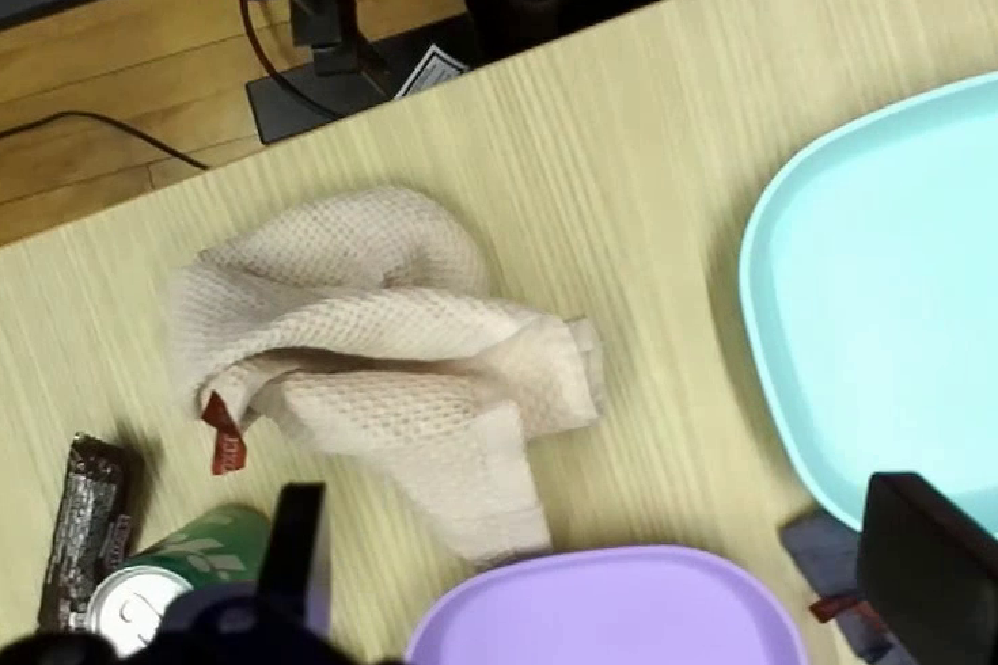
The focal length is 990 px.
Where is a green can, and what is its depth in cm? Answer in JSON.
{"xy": [197, 555], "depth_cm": 40.8}
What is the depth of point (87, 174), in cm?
124.4
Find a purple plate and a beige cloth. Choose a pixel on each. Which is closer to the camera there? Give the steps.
Purple plate: at (618, 641), depth ≈ 47.1 cm
Beige cloth: at (402, 322), depth ≈ 38.8 cm
Compare the depths: 38.8 < 47.1
Closer: beige cloth
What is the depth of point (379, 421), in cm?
39.3
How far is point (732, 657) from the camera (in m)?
0.464
